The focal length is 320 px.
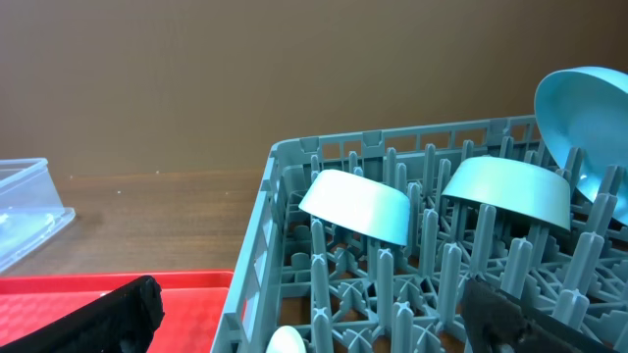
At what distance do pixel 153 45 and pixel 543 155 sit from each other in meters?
0.65

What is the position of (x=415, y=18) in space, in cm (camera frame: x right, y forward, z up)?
(16.7, 50.5, 25.2)

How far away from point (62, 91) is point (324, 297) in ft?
2.23

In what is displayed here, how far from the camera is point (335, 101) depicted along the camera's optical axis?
0.58 m

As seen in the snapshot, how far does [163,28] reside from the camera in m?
0.56

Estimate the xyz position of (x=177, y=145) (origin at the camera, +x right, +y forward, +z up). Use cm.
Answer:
(-27.6, 65.4, 6.2)

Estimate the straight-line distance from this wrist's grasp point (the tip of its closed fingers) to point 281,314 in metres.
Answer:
0.25

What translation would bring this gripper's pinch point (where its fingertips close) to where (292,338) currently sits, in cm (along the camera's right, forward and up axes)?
(-1.4, 14.4, -8.8)

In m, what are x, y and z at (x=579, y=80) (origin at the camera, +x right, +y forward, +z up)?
(0.268, 0.314, 0.095)

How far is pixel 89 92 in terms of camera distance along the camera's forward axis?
0.62m

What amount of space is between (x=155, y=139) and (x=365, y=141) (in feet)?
1.45

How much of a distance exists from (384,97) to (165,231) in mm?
424

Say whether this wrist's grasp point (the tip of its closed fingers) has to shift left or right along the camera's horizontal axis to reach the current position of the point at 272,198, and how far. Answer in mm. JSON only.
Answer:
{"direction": "left", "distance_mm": 44}

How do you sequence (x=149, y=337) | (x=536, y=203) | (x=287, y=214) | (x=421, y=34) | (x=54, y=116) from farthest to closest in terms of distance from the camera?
(x=54, y=116)
(x=421, y=34)
(x=287, y=214)
(x=536, y=203)
(x=149, y=337)

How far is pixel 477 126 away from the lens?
0.46 metres

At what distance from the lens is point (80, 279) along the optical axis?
37.5 centimetres

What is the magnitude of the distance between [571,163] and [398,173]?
203 millimetres

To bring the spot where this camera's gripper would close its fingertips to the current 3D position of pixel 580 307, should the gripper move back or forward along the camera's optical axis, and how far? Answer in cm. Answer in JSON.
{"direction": "forward", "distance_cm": 11.8}

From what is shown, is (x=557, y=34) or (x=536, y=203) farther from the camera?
(x=557, y=34)

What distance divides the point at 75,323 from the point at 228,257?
1.178 feet

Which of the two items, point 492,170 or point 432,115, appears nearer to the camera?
point 492,170

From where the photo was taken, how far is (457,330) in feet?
0.89

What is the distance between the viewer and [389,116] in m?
0.58

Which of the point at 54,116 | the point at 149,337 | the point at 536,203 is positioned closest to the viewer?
the point at 149,337

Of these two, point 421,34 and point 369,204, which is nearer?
point 369,204

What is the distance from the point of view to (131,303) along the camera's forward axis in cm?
8.0

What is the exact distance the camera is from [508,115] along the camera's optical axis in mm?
555
